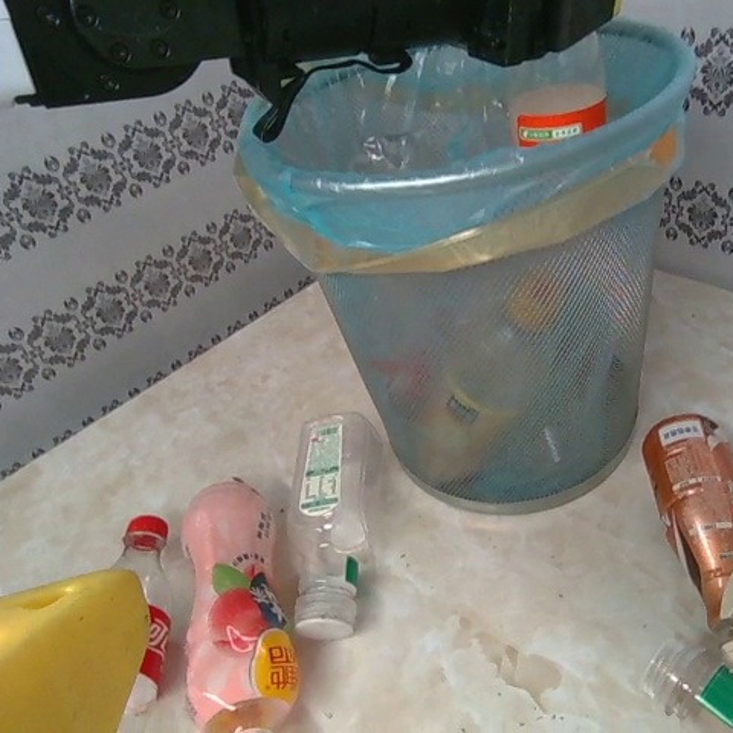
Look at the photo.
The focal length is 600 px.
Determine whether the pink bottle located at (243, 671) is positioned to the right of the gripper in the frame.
no

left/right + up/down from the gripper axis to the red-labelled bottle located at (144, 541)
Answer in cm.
Move the gripper 22.4 centimetres to the left and 24.1 centimetres down.

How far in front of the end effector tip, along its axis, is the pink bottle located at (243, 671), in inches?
I'd say 6.5 inches.

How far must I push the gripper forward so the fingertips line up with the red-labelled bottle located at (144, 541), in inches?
Approximately 11.3 inches.

